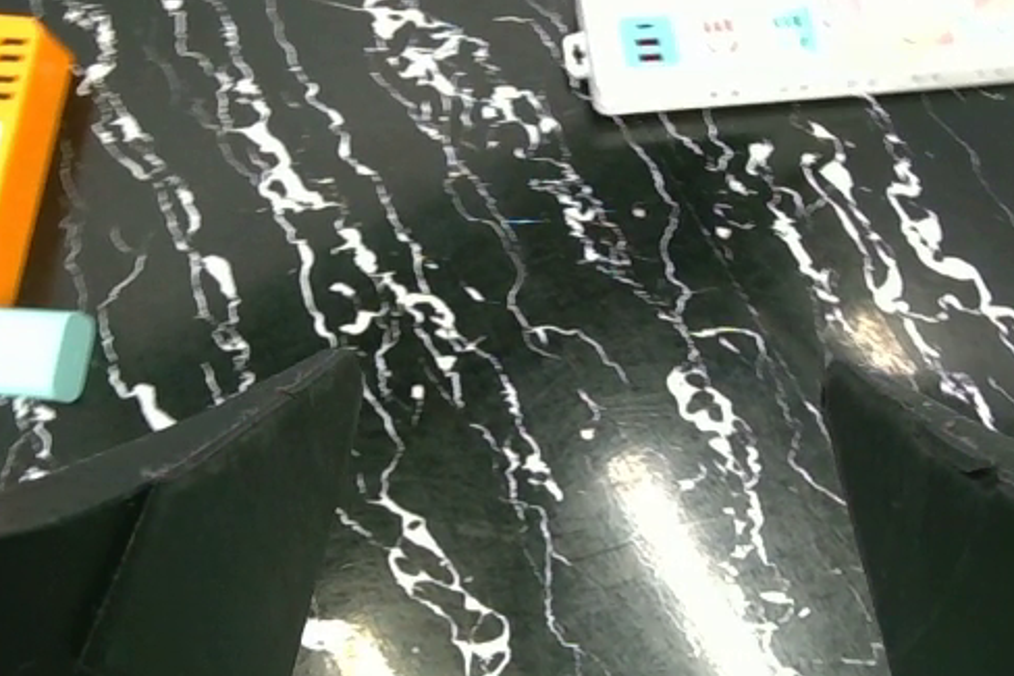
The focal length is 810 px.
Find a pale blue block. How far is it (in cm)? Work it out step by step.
Pixel: (21, 350)
Edge pixels: (22, 396), (29, 309)
Apparent span = √((29 − 22)² + (396 − 309)²) = 87 px
Physical span ≈ 4.1 cm
Depth = focal length × physical span / apparent span = 810 × 4.1 / 87 = 38.2 cm
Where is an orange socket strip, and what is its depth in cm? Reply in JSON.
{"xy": [3, 69], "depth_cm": 41.0}
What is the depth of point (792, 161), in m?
0.477
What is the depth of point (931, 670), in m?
0.104
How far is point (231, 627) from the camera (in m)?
0.099
